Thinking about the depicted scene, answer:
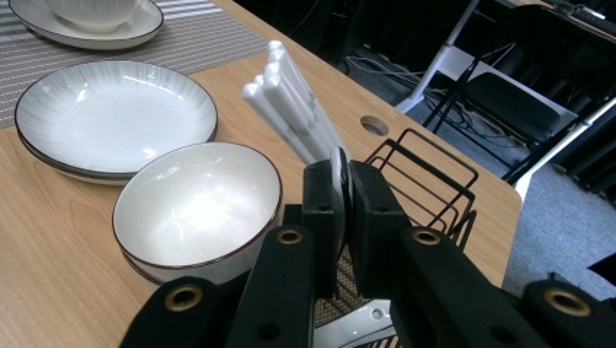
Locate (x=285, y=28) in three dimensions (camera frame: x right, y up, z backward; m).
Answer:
(-0.109, 0.721, -1.564)

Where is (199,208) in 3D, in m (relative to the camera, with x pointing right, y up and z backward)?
(-0.087, -0.028, -0.256)

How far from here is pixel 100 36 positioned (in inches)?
17.31

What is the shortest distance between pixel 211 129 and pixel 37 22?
1.001ft

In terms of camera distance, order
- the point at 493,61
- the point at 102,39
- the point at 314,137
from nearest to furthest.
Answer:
the point at 314,137, the point at 102,39, the point at 493,61

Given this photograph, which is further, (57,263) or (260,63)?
(260,63)

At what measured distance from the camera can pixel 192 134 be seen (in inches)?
14.09

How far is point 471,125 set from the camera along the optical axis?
6.352 feet

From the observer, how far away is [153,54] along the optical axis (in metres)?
0.46

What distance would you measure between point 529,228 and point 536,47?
2.712 feet

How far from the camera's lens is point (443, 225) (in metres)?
0.40

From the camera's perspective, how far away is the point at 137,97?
37.3cm

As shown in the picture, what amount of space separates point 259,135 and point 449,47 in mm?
1581

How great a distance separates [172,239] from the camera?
0.24 metres

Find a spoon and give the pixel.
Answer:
(339,168)

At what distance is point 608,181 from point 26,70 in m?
2.42

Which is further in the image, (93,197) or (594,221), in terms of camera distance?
(594,221)

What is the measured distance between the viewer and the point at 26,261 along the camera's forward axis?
0.24 metres
